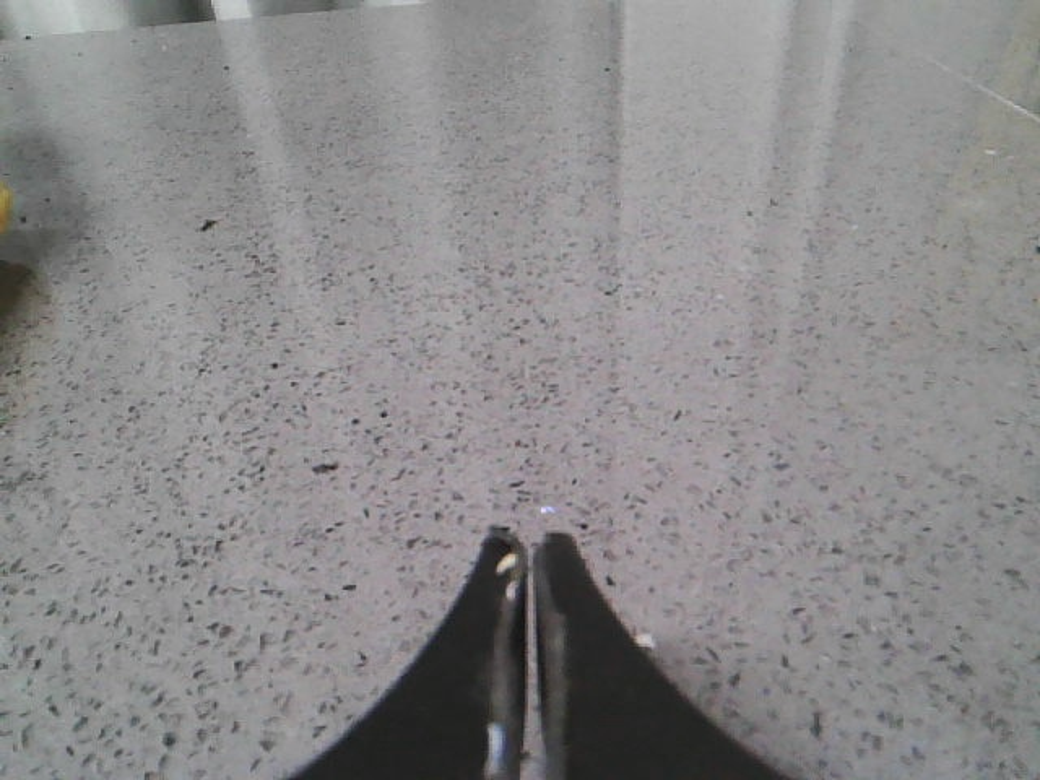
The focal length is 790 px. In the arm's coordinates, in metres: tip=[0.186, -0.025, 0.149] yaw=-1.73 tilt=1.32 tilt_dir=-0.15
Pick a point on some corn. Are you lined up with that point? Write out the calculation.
Corn: pixel (5, 205)
Spot straight below the gripper: (540, 738)
Gap right in the image ≈ -0.184 m
Gap up in the image ≈ 0.196 m
Image right, in the arm's axes = (cos(yaw), sin(yaw)) = (cos(-1.73), sin(-1.73)) = (-0.159, -0.987)
Image up, in the arm's axes = (-sin(yaw), cos(yaw)) = (0.987, -0.159)
Move = gap right × image right + gap up × image up = -0.184 × (-0.159, -0.987) + 0.196 × (0.987, -0.159) = (0.223, 0.150) m
Target = tip + move = (0.186, -0.025) + (0.223, 0.150) = (0.409, 0.125) m
Distance to move = √(0.223² + 0.150²) = 0.269 m
Lined up (within 0.02 m)? 0.269 ≥ 0.02, so no
